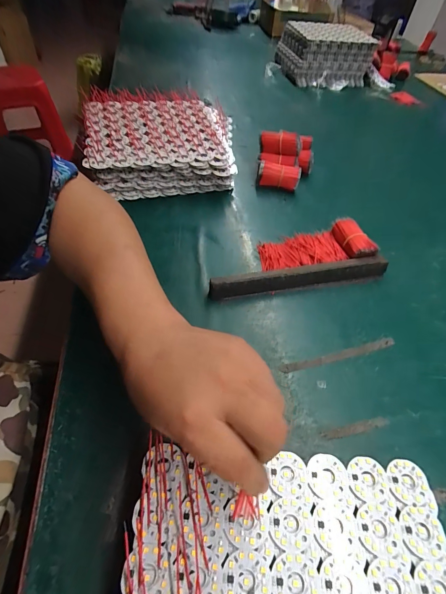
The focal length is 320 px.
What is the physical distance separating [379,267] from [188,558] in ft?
1.244

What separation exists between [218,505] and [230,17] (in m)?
1.926

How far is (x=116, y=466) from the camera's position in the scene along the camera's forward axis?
26.8 cm

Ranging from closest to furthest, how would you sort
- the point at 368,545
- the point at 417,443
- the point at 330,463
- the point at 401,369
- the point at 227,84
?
the point at 368,545 < the point at 330,463 < the point at 417,443 < the point at 401,369 < the point at 227,84

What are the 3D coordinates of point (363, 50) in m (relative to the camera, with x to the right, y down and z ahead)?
(0.418, -0.737, 0.968)

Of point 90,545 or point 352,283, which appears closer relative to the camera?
point 90,545

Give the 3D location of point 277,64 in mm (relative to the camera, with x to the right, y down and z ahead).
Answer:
(173, -732, 1021)

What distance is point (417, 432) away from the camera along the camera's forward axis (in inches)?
11.81

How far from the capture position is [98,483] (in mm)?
258

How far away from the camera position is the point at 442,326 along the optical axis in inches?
15.50

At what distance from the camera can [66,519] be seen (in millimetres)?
241

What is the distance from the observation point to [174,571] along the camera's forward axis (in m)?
0.202

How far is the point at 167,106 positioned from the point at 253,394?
60.4 cm

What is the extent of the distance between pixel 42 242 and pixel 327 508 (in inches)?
12.73

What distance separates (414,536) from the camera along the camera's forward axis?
224 millimetres

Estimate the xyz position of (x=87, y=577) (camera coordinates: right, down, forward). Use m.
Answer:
(-0.092, 0.190, 0.219)

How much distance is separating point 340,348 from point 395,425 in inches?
3.50

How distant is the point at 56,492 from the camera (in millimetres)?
251

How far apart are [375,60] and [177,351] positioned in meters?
1.211

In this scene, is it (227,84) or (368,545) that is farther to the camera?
(227,84)

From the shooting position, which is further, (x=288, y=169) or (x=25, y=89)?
(x=25, y=89)

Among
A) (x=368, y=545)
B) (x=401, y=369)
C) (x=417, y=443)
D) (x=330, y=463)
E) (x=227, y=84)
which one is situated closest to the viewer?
(x=368, y=545)

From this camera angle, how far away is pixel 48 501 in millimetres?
247
